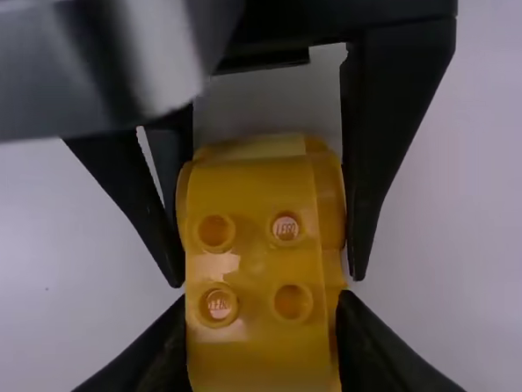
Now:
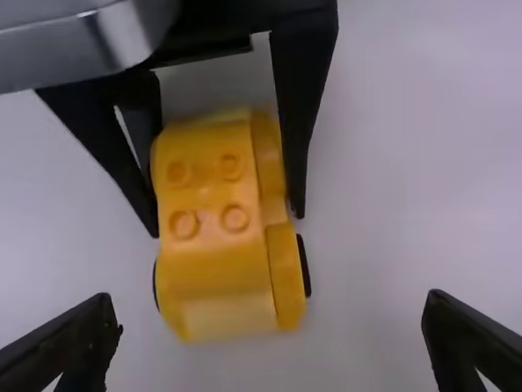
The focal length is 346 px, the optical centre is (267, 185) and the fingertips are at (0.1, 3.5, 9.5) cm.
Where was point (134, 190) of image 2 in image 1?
[152, 231]
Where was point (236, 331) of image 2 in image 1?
out of view
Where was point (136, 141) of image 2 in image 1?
[161, 169]
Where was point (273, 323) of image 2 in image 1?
out of view
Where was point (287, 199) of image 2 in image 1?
[343, 251]
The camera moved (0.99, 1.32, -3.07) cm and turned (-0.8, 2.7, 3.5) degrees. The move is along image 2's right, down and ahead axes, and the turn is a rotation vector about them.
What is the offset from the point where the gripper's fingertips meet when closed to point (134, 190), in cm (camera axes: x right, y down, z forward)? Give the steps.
In image 1: (152, 231)
Lens distortion: small
Without the rotation = (152, 231) rotated by (0.8, -2.7, -3.5) degrees = (137, 234)
Disparity in y = 234 - 190 = 44 px
Pixels from centre = 234 - 185 = 49 px
Depth = (focal length · move down - pixels from centre · move ahead) / disparity = (346 · 1.32 - 49 · (-3.07)) / 44 = (456.72 - (-150.43)) / 44 = 607.15 / 44 = 13.8 cm
Right of the camera = (x - centre x) · depth / focal length = (134 - 267) · 13.8 / 346 = -5.3 cm
Down from the camera = (y - centre y) · depth / focal length = (190 - 185) · 13.8 / 346 = 0.2 cm
Offset = (right, down, depth) - fingertips = (-5.3, 0.2, 13.8) - (0.1, 3.5, 9.5) = (-5.4, -3.3, 4.3) cm
If I closed now, would that point be between the fingertips? no
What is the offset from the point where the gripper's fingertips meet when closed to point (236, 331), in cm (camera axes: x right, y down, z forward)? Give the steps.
In image 1: out of view, so can't triangulate
Depth ≈ 12.8 cm
Right of the camera = (x - centre x) · depth / focal length = (236 - 267) · 12.8 / 346 = -1.1 cm
Down from the camera = (y - centre y) · depth / focal length = (331 - 185) · 12.8 / 346 = 5.4 cm
Offset = (right, down, depth) - fingertips = (-1.1, 5.4, 12.8) - (0.1, 3.5, 9.5) = (-1.2, 1.9, 3.3) cm
If I closed now, would that point be between the fingertips? no
